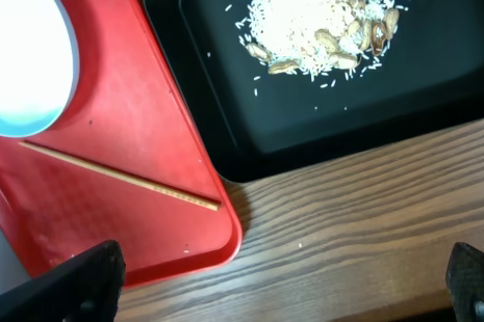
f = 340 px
> Could you tell me how far to the left or right the red tray seen at (62, 208) is from the fingers?
[A] left by 0.263 metres
[B] right by 0.263 metres
A
> In the direction the gripper is pointing, how far off is the black tray seen at (469, 68)?
[A] 0.403 metres
[B] 0.198 metres
B
> Give the along-axis distance from the fingertip plane to the red tray seen at (62, 208).
[A] 0.385 metres
[B] 0.599 metres
[C] 0.931 metres
[D] 0.248 metres
D
> Say how the jaws should travel, in their own frame, to arrive at the white plate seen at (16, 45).
[A] left by 0.274 metres, up by 0.013 metres, forward by 0.271 metres
[B] right by 0.274 metres, up by 0.013 metres, forward by 0.271 metres
A
